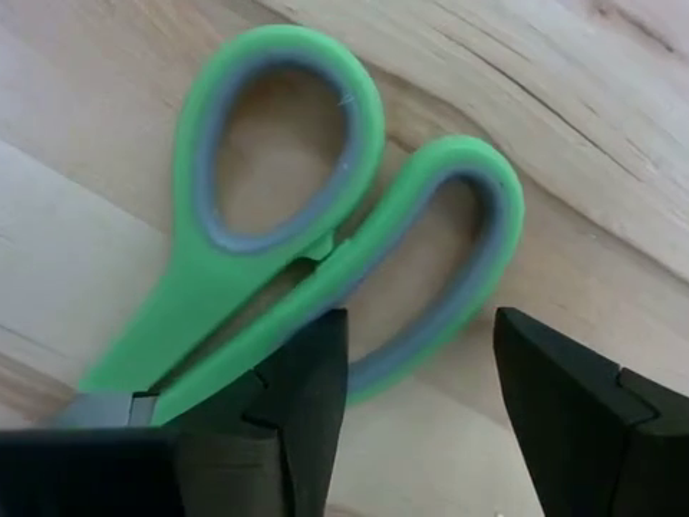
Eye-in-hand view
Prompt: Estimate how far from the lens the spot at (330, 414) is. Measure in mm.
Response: Roughly 87 mm.

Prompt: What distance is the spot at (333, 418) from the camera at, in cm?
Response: I'd estimate 9.0 cm.

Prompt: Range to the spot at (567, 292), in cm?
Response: Somewhere near 10.8 cm.

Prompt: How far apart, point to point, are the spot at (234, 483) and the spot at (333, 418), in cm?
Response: My estimate is 4.5 cm.

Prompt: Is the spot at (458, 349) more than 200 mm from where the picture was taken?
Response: no

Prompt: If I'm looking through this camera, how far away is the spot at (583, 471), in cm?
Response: I'd say 6.7 cm.

